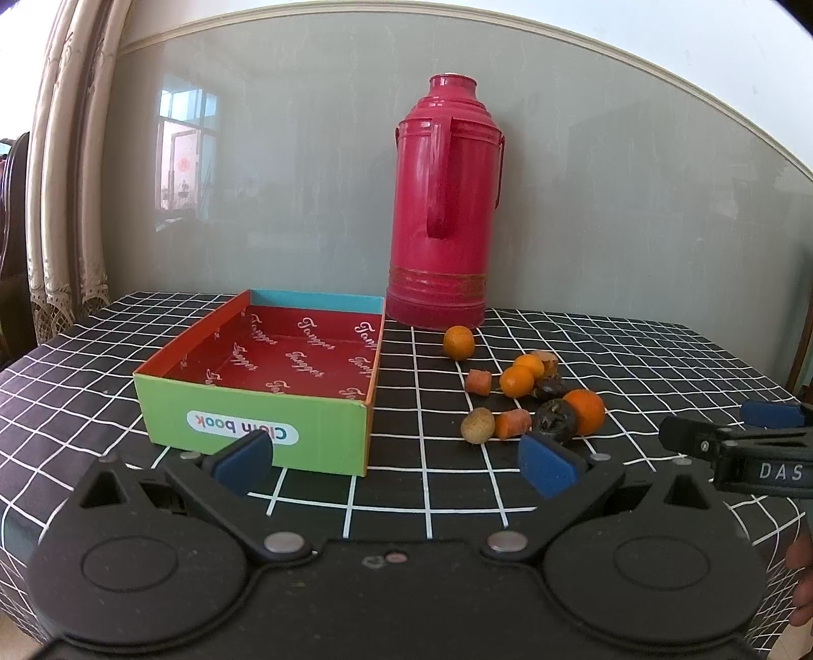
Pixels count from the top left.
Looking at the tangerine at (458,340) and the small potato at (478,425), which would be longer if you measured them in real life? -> the tangerine
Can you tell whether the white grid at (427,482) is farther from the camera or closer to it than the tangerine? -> closer
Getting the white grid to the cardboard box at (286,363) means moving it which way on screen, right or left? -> left
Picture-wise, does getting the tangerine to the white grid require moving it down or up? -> down
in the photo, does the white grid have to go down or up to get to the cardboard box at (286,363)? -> up
